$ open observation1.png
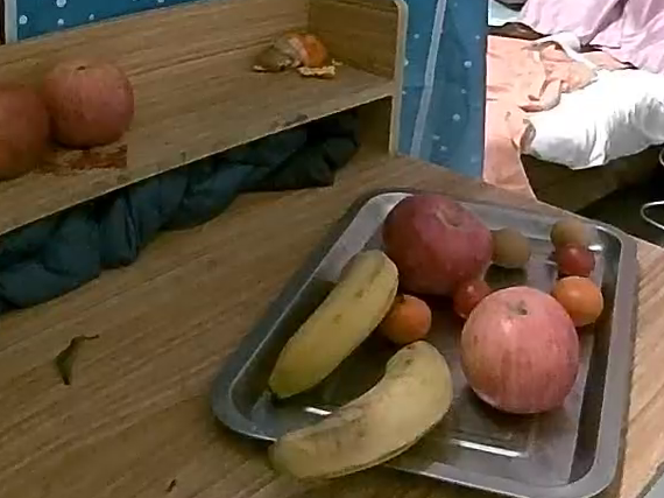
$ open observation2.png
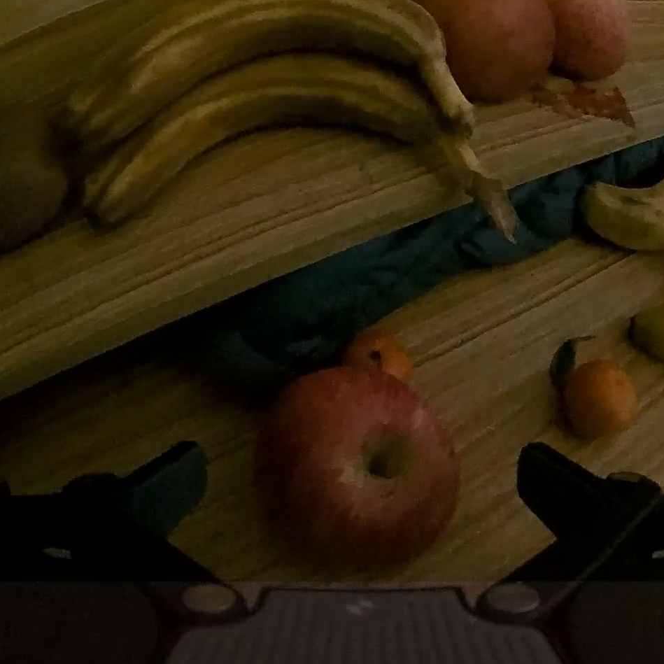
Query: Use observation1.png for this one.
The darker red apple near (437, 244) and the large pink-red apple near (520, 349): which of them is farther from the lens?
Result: the darker red apple
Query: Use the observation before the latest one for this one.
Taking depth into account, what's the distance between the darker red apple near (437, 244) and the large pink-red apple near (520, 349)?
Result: 11.3 centimeters
